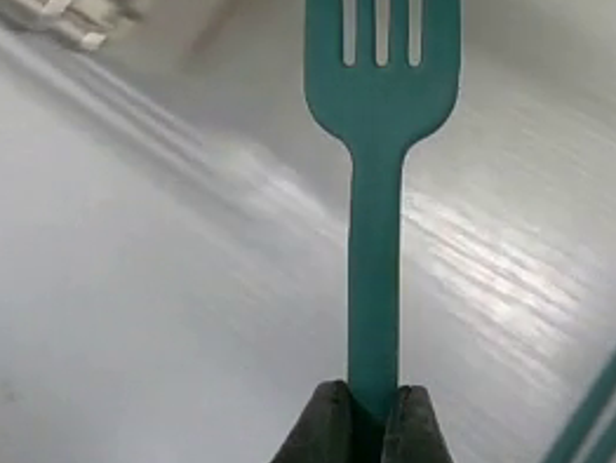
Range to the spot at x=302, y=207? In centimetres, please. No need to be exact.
33 cm
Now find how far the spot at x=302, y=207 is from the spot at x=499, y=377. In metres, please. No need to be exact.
0.09 m
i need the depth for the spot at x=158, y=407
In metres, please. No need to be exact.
0.34 m
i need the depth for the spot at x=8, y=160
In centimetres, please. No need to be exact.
39 cm
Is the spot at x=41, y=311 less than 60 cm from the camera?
yes
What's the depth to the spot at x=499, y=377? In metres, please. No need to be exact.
0.29 m
